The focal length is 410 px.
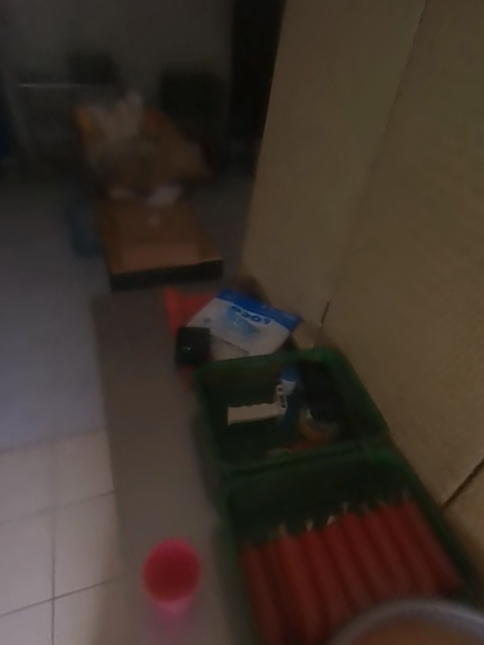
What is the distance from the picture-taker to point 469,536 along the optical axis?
626mm

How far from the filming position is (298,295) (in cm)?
120.8

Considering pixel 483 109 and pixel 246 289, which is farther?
pixel 246 289

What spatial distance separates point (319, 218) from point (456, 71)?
0.467m

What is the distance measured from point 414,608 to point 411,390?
0.349 m

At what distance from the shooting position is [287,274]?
124.0 centimetres

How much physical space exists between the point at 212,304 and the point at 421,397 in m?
0.614

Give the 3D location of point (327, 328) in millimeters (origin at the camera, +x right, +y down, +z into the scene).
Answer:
(216, 14, 1037)

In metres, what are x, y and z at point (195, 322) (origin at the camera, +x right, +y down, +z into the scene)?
(-0.126, -0.001, 1.121)

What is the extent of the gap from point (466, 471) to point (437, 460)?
63mm

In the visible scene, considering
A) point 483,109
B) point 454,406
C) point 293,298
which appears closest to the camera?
point 483,109

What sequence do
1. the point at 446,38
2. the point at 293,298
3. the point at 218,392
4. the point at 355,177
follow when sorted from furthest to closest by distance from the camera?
the point at 293,298, the point at 355,177, the point at 218,392, the point at 446,38

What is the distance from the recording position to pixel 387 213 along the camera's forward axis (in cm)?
90.0

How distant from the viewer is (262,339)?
108.4 cm

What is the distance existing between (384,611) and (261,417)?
419 millimetres

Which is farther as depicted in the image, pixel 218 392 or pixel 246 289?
pixel 246 289

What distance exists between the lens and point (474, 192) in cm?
59.9

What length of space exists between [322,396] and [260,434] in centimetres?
16.5

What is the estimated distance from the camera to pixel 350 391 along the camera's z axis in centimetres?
87.8

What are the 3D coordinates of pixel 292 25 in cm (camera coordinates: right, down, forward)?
(13.2, -77.7, 107.8)

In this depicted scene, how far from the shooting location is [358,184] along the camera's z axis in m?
1.046

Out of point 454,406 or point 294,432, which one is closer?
point 454,406

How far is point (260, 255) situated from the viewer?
4.217 feet
